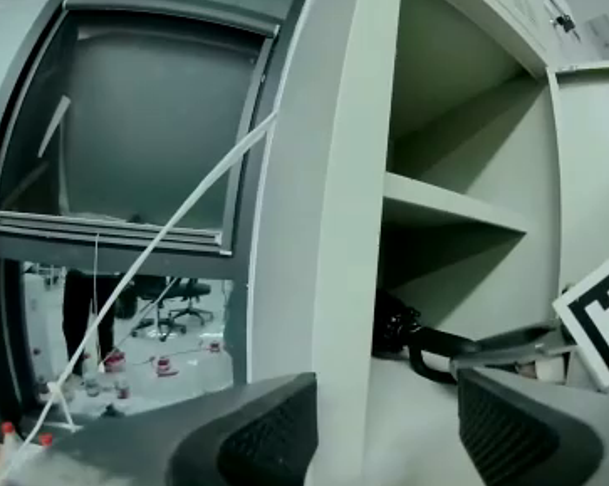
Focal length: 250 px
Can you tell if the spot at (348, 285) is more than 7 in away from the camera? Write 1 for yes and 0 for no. 0
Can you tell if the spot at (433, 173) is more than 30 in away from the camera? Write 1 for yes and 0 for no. 0
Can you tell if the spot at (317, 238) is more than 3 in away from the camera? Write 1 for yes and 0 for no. 1
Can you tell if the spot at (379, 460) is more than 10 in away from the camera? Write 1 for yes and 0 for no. 0
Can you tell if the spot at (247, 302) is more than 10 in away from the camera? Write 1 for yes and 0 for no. 1
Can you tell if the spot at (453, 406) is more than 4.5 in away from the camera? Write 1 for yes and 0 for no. 1
